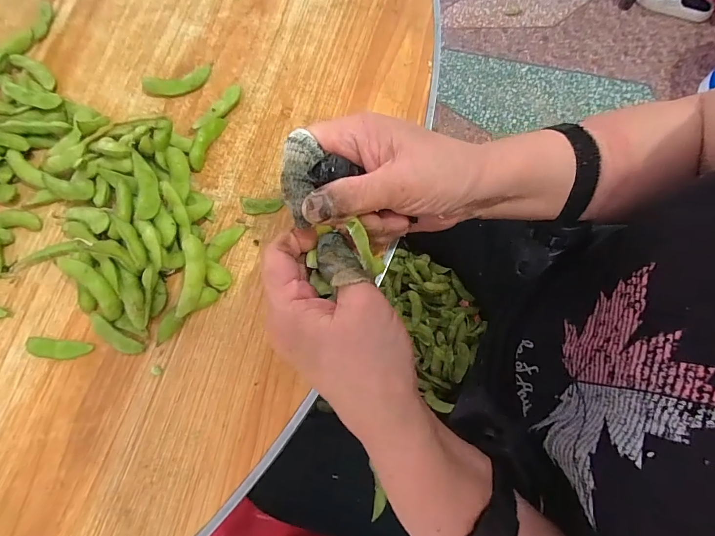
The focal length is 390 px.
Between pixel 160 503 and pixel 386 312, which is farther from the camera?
pixel 160 503

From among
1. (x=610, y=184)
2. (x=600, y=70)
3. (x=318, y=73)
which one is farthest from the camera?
(x=600, y=70)

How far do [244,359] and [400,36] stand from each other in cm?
29.1

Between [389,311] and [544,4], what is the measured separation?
4.565ft

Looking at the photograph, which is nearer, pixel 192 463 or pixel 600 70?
pixel 192 463

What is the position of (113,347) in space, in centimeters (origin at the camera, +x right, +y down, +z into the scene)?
(-16.8, 5.5, 26.9)

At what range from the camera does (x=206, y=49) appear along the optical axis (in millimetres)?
331

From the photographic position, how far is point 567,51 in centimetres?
115.1

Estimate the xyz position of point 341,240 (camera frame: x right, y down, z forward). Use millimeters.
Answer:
(-9, -16, 229)

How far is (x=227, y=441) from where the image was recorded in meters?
0.26

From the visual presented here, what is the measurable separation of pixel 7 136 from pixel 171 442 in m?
0.26

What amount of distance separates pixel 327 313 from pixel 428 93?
0.700 ft

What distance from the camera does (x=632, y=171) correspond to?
0.27 m

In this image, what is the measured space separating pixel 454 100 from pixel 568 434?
107.4 centimetres

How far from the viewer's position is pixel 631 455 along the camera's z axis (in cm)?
19.3

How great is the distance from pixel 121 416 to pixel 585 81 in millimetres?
1349

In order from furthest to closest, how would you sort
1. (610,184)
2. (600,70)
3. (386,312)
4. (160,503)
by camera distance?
(600,70), (610,184), (160,503), (386,312)

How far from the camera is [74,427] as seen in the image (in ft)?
0.84

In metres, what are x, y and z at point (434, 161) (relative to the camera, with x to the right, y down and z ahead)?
(0.042, -0.059, 0.215)

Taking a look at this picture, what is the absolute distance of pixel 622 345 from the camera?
22.8 cm

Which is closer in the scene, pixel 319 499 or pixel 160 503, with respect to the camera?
pixel 160 503

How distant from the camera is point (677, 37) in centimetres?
113.7

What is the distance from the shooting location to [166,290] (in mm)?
277
